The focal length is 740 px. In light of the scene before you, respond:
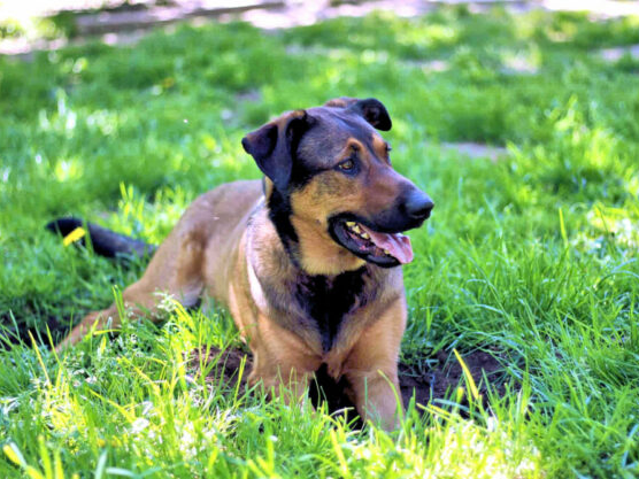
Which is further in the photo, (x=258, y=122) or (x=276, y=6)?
(x=276, y=6)

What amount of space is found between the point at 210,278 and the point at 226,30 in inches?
276

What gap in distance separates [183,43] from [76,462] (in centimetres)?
779

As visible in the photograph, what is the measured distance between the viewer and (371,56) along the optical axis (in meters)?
8.99

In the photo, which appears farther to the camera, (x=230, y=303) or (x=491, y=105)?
(x=491, y=105)

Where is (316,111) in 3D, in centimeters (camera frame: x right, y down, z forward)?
(-1, -58, 333)

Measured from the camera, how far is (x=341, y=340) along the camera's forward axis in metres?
3.21

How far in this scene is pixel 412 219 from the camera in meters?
2.88

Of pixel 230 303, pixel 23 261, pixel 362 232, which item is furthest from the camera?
pixel 23 261

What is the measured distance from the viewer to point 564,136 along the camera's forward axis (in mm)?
5726

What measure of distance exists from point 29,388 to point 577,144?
4115 millimetres

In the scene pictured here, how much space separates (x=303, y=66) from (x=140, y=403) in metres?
6.54

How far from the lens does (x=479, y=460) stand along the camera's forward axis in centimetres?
241

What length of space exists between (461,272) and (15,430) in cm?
231

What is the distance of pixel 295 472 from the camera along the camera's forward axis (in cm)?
256

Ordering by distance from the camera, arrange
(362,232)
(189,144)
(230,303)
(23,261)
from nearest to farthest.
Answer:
(362,232), (230,303), (23,261), (189,144)

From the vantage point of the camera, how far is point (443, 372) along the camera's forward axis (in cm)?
340

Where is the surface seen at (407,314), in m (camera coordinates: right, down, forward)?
(0.43, 0.37, 3.62)

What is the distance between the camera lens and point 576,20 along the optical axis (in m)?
10.8

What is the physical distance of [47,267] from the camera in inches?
184

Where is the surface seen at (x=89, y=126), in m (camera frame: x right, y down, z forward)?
(-2.15, -1.05, 6.90)

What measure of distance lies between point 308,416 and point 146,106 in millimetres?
5892

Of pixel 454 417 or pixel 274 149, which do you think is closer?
pixel 454 417
